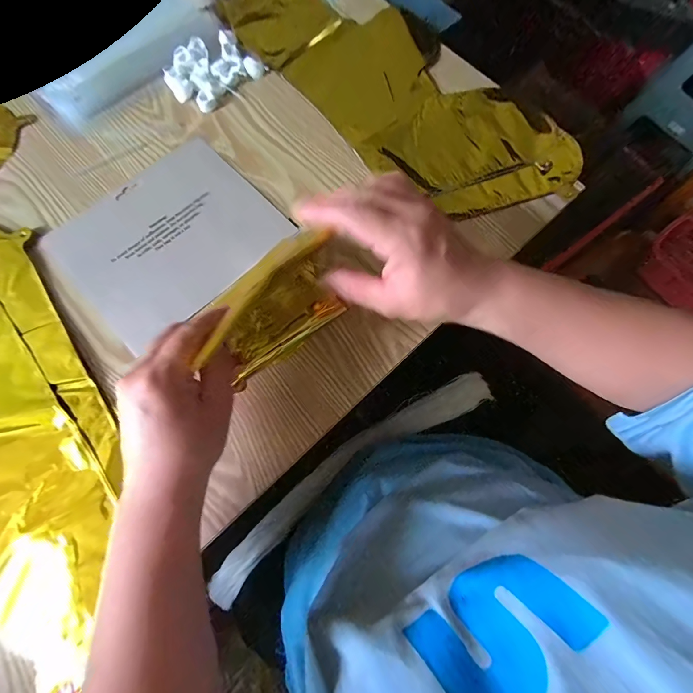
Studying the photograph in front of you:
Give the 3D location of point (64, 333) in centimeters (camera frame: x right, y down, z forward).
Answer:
(-25.3, -1.2, 32.0)

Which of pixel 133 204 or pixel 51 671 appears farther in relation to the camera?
pixel 133 204

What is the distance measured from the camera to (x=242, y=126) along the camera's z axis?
39.9 centimetres

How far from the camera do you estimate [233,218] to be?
14.02 inches

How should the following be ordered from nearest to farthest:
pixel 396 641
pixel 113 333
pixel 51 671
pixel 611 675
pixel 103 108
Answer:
pixel 611 675 < pixel 396 641 < pixel 51 671 < pixel 113 333 < pixel 103 108

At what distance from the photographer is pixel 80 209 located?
1.185 feet

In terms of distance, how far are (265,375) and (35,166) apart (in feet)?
1.117

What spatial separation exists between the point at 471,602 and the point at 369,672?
6.3cm

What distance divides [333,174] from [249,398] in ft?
0.821

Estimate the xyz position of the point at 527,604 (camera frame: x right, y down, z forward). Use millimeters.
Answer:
(86, 123, 170)

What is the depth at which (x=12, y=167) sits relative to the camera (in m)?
0.376

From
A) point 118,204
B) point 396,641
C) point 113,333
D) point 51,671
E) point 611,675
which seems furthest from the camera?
point 118,204

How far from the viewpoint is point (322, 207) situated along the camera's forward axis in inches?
8.86

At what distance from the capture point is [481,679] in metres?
0.157

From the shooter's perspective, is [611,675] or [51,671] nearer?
[611,675]

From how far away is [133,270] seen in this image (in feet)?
1.122

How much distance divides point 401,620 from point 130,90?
57.1cm

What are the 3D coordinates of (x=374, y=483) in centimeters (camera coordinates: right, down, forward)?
(3.1, 15.3, 39.8)

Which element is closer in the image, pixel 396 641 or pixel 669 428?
pixel 396 641

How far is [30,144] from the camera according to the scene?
38.2 centimetres

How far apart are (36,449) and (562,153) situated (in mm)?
578

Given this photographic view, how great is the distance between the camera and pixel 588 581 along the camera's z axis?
16.4cm

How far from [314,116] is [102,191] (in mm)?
241
